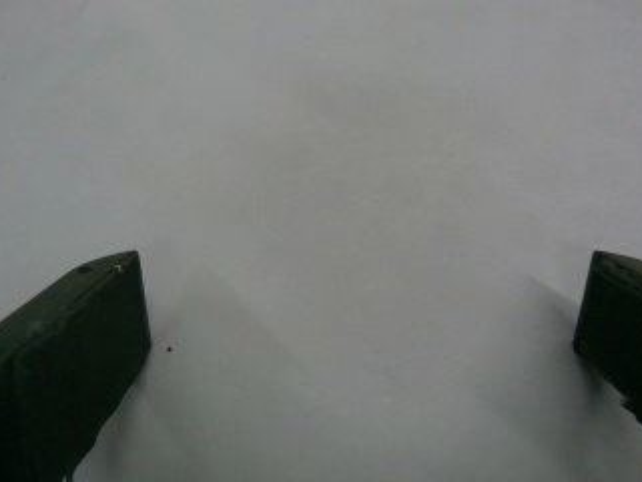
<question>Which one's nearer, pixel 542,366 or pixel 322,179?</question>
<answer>I'd say pixel 542,366.</answer>
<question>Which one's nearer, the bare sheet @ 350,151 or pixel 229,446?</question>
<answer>I'd say pixel 229,446.</answer>
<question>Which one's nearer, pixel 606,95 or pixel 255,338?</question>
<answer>I'd say pixel 255,338.</answer>
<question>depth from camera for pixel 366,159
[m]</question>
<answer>Pixel 366,159 sits about 0.117 meters away.</answer>
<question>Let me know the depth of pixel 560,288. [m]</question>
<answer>About 0.101 meters from the camera.</answer>
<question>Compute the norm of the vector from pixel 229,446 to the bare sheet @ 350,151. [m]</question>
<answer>It's about 0.077 meters.</answer>
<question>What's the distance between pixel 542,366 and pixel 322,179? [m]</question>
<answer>roughly 0.067 meters</answer>
